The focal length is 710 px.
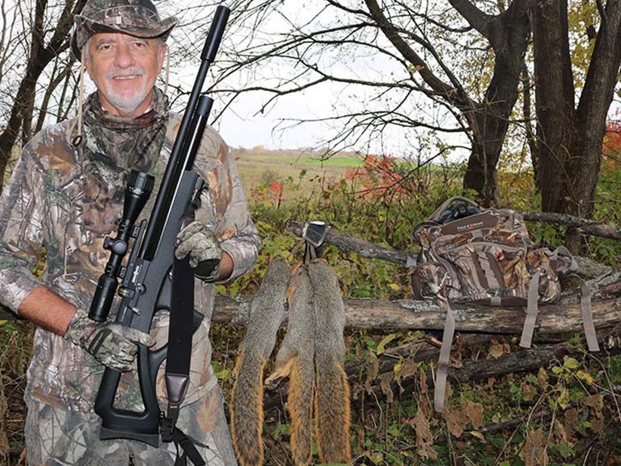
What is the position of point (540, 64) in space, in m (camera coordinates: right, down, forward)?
(3.10, -2.27, 9.71)

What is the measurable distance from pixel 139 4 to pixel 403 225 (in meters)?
6.50

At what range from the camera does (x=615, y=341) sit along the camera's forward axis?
4.49 m

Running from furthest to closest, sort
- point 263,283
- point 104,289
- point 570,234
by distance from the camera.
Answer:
point 570,234
point 263,283
point 104,289

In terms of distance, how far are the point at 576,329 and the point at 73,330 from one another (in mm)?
2885

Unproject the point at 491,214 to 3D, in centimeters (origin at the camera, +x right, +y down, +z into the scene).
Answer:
(113, -11, 447)

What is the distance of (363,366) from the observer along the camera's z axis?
16.6ft

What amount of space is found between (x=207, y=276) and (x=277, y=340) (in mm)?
3461

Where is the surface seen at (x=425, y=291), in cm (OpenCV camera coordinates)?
(70, 36, 430)

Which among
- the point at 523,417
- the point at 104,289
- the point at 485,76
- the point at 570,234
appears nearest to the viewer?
the point at 104,289

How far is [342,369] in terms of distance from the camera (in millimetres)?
3837

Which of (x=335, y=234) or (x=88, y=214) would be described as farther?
(x=335, y=234)

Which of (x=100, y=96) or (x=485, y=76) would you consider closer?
(x=100, y=96)

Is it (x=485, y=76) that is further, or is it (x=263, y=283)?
(x=485, y=76)

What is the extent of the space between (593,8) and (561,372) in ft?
38.6

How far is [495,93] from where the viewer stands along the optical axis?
34.9 ft

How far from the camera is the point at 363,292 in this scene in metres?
7.00

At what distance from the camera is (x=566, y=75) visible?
377 inches

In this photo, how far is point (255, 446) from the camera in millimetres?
3590

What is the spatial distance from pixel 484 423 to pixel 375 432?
4.00ft

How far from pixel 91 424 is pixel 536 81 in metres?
8.36

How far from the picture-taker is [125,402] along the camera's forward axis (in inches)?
120

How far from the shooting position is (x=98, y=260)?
307cm
